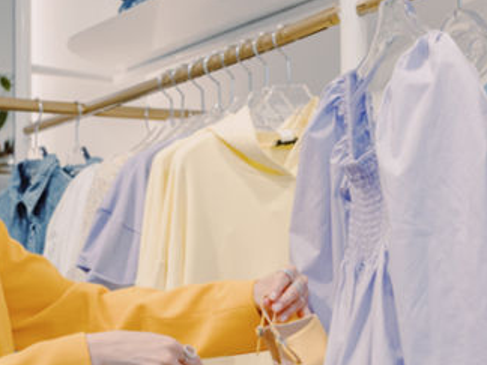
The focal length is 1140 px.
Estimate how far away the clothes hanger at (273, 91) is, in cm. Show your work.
Endpoints: (273, 50), (276, 129)
Real span ≈ 15.9 cm
Apparent span = √((276 - 273)² + (129 - 50)²) = 79 px
Depth = focal length · real span / apparent span = 1140 · 15.9 / 79 = 229.4 cm
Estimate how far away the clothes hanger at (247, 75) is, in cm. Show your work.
Endpoints: (242, 40), (248, 108)
Real span ≈ 14.0 cm
Apparent span = √((248 - 242)² + (108 - 40)²) = 68 px
Depth = focal length · real span / apparent span = 1140 · 14.0 / 68 = 234.7 cm
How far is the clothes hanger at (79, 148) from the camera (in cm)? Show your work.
Endpoints: (82, 103), (82, 166)
Real span ≈ 16.7 cm
Apparent span = 166 - 103 = 63 px
Depth = focal length · real span / apparent span = 1140 · 16.7 / 63 = 302.2 cm
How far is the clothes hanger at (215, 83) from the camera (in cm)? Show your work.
Endpoints: (205, 56), (222, 113)
Real span ≈ 12.3 cm
Apparent span = √((222 - 205)² + (113 - 56)²) = 59 px
Depth = focal length · real span / apparent span = 1140 · 12.3 / 59 = 237.7 cm
